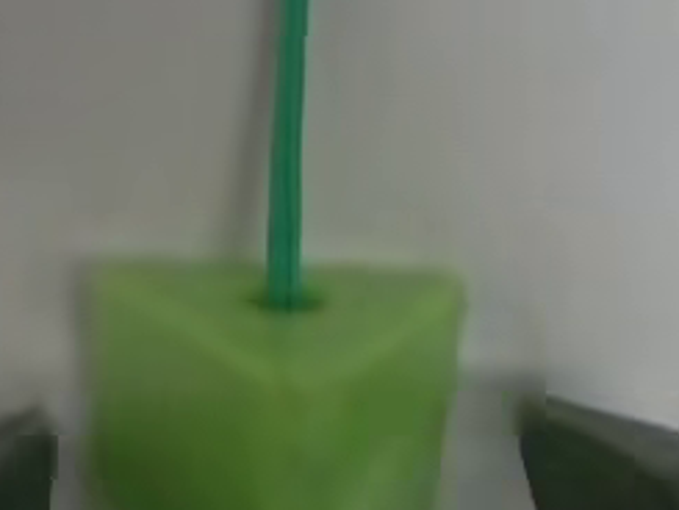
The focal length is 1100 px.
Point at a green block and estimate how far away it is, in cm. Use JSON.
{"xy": [267, 444], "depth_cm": 7.8}
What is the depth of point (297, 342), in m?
0.08
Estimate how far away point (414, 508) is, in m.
0.09
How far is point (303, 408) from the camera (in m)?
0.08
